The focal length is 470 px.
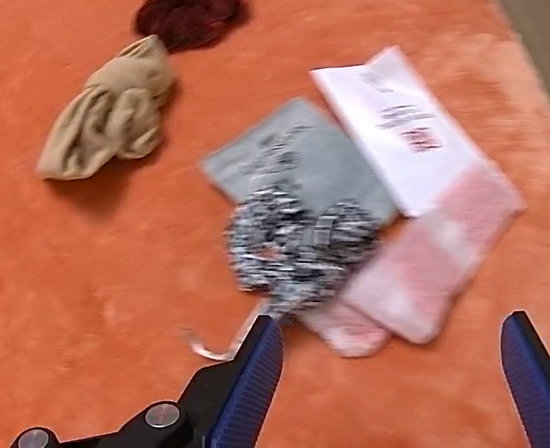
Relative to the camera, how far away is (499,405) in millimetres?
190

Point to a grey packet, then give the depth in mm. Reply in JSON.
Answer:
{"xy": [302, 160], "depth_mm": 264}

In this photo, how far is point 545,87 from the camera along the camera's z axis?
93.7 cm

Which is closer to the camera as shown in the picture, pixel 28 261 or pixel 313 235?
pixel 313 235

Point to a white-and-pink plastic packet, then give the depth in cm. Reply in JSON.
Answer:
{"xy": [426, 191], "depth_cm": 23.6}

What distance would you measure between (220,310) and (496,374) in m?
0.14

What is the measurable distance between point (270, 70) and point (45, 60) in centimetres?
18.9

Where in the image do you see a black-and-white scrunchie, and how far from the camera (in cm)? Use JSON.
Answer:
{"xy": [295, 245], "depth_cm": 22.3}

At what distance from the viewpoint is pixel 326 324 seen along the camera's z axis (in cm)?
20.9

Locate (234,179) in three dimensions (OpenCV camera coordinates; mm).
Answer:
(-22, -24, 255)

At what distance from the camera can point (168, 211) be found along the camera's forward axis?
258 millimetres

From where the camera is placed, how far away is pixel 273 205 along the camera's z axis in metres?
0.24

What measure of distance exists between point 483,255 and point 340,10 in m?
0.22

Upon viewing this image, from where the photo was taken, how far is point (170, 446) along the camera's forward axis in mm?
77

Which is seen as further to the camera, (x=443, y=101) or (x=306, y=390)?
(x=443, y=101)

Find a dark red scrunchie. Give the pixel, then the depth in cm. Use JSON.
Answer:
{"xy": [191, 7], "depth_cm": 31.3}

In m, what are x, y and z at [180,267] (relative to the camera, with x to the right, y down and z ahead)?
(-0.050, 0.022, 0.242)

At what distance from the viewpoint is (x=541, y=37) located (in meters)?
1.02

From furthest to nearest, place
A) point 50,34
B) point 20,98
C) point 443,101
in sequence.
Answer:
point 50,34, point 20,98, point 443,101

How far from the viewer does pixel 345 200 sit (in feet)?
0.81

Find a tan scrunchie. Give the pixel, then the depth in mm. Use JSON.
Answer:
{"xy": [111, 122], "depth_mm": 255}

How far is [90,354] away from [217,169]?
11.9cm

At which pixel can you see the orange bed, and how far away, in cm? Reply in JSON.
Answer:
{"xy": [4, 275], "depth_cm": 24.5}
